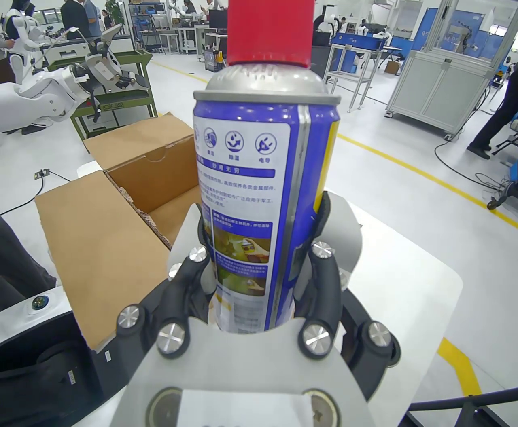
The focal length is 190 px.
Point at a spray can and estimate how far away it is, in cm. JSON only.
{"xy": [265, 120], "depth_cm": 6.4}
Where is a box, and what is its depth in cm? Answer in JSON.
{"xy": [112, 224], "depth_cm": 27.9}
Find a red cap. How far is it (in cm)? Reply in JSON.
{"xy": [265, 30], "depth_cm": 6.5}
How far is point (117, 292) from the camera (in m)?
0.215
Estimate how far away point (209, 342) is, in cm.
5.9
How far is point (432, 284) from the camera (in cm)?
38.6
